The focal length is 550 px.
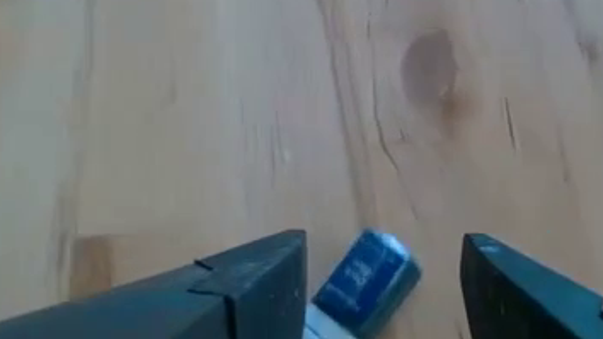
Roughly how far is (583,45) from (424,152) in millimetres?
62

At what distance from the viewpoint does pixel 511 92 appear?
16.4 cm

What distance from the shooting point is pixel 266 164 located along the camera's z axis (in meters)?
0.168

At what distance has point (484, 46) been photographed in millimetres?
172

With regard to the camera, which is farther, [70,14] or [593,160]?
[70,14]

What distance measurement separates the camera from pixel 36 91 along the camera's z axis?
0.192 metres

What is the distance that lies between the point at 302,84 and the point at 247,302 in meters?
0.113

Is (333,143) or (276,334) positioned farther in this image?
(333,143)

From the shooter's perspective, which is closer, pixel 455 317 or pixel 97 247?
pixel 455 317

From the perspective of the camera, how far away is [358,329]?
5.11 inches

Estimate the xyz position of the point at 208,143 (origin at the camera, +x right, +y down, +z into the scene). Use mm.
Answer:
(-28, -8, 174)

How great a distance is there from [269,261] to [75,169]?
0.363 ft

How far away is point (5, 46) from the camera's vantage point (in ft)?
0.664

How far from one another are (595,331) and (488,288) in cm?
2.5

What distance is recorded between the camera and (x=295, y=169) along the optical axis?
16.6cm

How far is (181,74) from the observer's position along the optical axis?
7.33 inches

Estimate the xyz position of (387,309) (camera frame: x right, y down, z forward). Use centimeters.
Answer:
(2.1, 3.4, 13.4)

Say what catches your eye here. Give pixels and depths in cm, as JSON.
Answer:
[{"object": "small blue-labelled food coloring bottle", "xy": [360, 276], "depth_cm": 13.2}]
